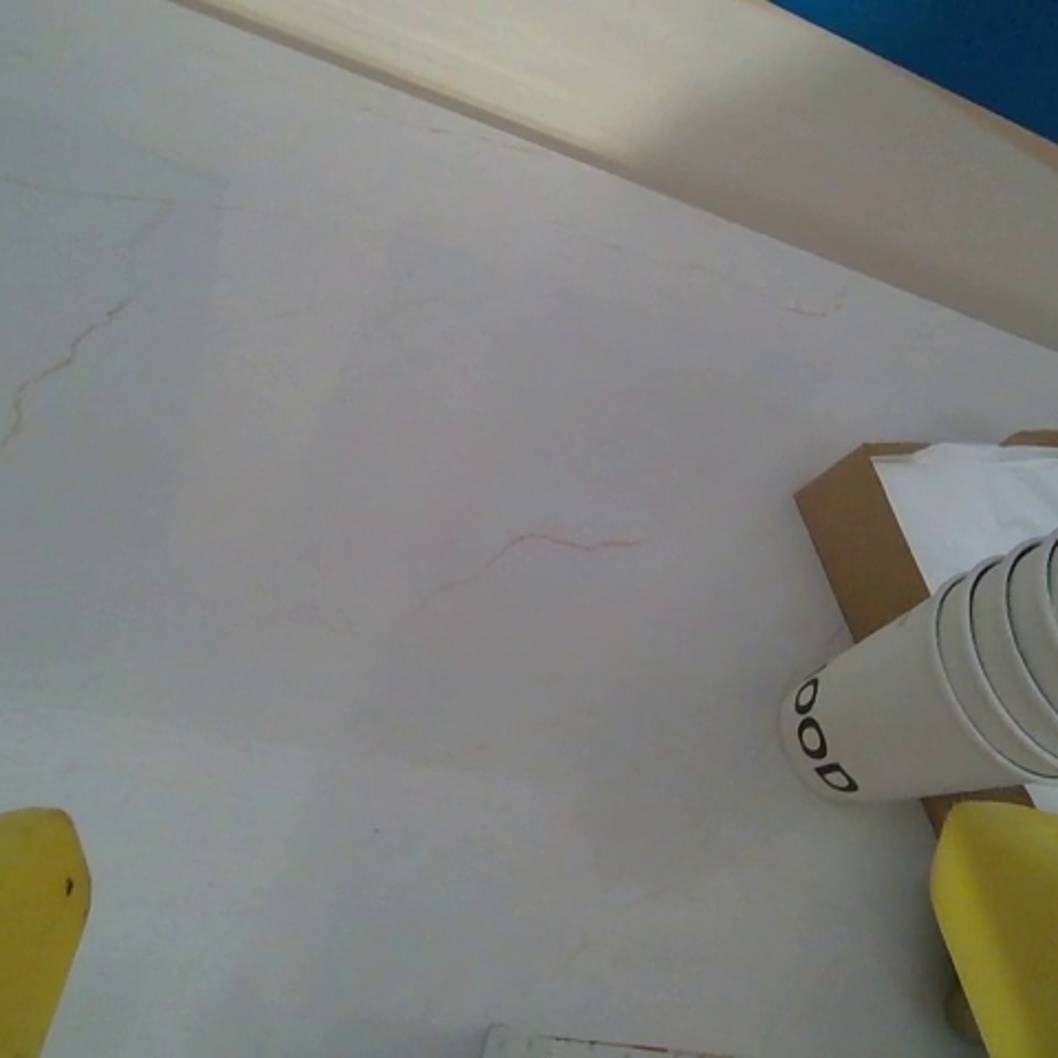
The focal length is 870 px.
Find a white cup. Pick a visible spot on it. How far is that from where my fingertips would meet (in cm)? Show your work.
Where the fingertips would meet: pixel (509, 850), depth ≈ 9.4 cm
White cup: pixel (878, 728), depth ≈ 36.1 cm
Ahead = object depth - fingertip depth = 36.1 - 9.4 = 26.7 cm
Right of the fingertips ≈ 15.9 cm
Down from the fingertips ≈ 4.9 cm
Distance = √(ahead² + right² + down²) = √(26.7² + 15.9² + 4.9²) = 31.5 cm
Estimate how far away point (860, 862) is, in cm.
40.3
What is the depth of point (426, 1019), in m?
0.303
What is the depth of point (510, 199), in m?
0.522
